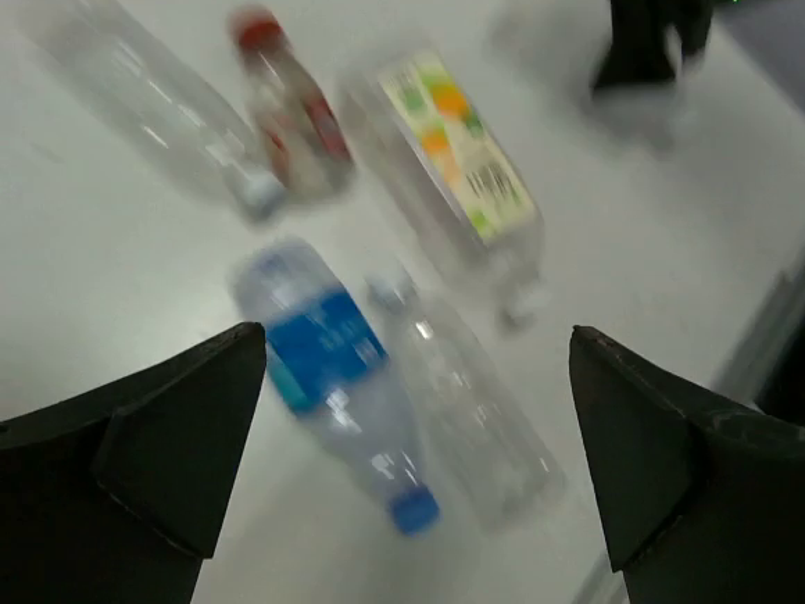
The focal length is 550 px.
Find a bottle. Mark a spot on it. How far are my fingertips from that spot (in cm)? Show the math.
Where the fingertips would meet: at (413, 337), depth ~ 14.9 cm
Bottle: at (331, 371), depth ~ 38.1 cm
Forward = object depth - fingertip depth = 38.1 - 14.9 = 23.2 cm
Right of the fingertips ~ -6.6 cm
Down from the fingertips ~ 5.0 cm
Distance = sqrt(forward**2 + right**2 + down**2) = sqrt(23.2**2 + (-6.6)**2 + 5.0**2) = 24.6 cm
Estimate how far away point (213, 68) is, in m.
0.459
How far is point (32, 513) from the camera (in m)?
0.066
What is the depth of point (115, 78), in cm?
43.6
